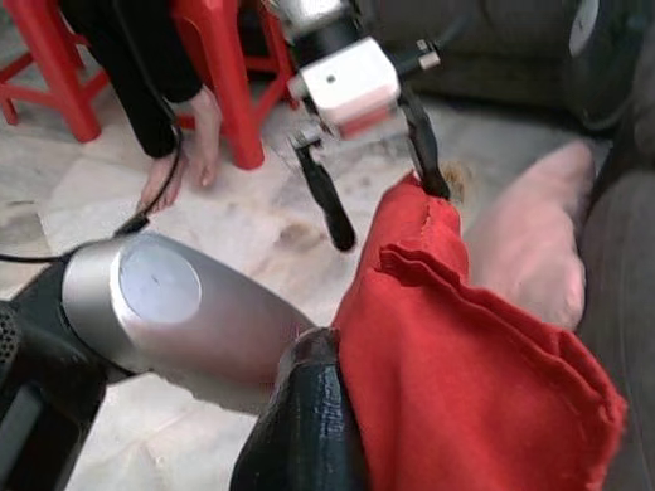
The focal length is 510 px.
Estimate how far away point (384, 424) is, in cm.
6.1
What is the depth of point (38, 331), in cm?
27.1
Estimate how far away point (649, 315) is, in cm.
57.3
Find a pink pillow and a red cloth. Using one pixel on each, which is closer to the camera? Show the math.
Pink pillow: pixel (525, 251), depth ≈ 78.1 cm
Red cloth: pixel (491, 418), depth ≈ 6.0 cm
Depths: 6.0 < 78.1
Closer: red cloth
